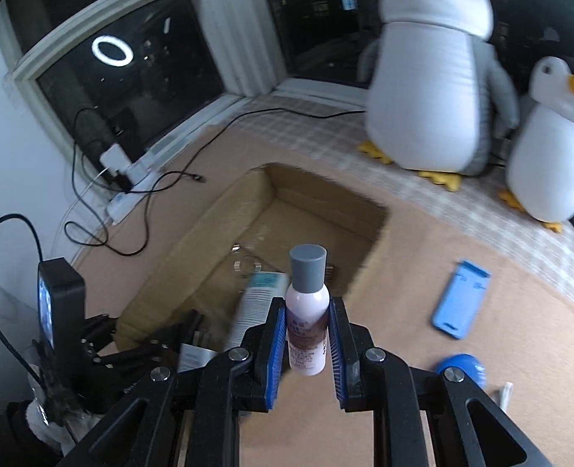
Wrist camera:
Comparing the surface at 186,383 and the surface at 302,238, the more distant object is the surface at 302,238.
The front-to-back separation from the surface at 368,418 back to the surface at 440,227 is 82 mm.
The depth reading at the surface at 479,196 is 259 mm.
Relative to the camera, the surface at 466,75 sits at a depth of 179 mm.
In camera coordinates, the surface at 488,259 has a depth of 213 mm.
